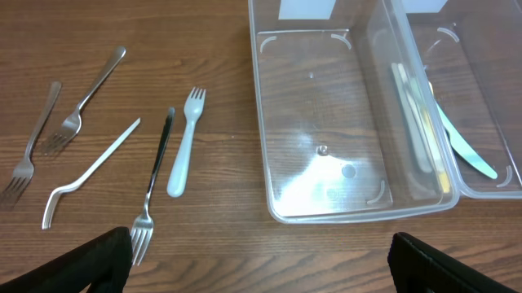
Picture this frame reflected across its horizontal center line. On which side of the white plastic fork near (194,102), left or right, does the shorter fork near (24,170) land? left
Shifting the white plastic fork near (194,102) which way, left or right in the camera view, would widen the horizontal gap between it and the shorter fork near (24,170)? right
If the photo is trimmed a little at a time from the bottom, which of the white plastic fork near (194,102) or the shorter fork near (24,170) gets cut off first? the shorter fork
